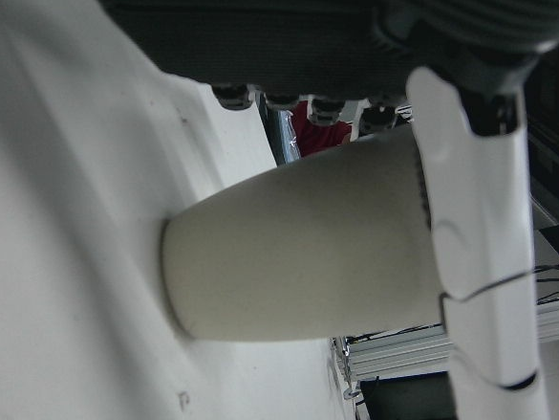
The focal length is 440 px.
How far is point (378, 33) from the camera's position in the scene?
0.249 feet

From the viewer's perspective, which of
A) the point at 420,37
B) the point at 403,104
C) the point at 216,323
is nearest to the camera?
the point at 420,37

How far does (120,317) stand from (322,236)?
0.06 meters

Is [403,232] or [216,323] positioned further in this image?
[216,323]

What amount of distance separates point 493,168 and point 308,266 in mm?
73

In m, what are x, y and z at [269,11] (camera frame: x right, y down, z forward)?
(-0.002, -0.034, 0.074)

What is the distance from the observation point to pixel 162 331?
6.10 inches

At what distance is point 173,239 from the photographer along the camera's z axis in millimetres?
165

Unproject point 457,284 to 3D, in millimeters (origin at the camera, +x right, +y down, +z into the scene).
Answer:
(35, 15, 87)

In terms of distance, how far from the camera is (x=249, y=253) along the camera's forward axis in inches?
5.70

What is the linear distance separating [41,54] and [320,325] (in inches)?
4.55

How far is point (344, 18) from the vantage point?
74mm

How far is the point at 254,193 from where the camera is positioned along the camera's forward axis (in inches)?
6.01

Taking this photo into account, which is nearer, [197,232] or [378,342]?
[197,232]

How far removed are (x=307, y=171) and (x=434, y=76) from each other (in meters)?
0.07

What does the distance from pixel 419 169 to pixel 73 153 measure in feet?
0.31

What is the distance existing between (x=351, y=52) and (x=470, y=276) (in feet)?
0.16

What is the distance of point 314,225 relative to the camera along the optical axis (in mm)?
136

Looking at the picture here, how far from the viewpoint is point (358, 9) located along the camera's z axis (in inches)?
2.86

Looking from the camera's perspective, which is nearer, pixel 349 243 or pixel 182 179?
pixel 349 243

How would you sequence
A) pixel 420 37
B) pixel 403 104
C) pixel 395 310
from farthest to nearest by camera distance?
pixel 395 310, pixel 403 104, pixel 420 37

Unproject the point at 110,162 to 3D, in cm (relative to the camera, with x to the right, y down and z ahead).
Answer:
(-5.6, -1.6, 14.7)

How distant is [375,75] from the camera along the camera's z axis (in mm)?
87
